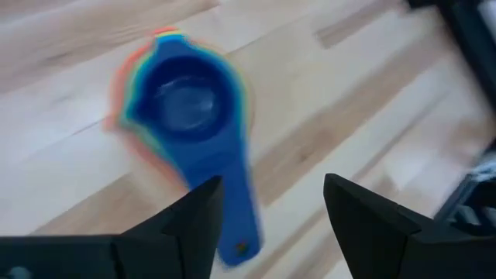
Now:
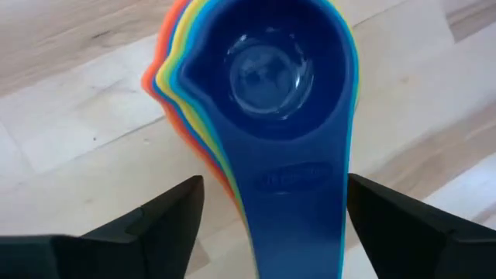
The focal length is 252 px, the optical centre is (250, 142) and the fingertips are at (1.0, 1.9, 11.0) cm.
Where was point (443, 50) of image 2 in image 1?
[316, 57]
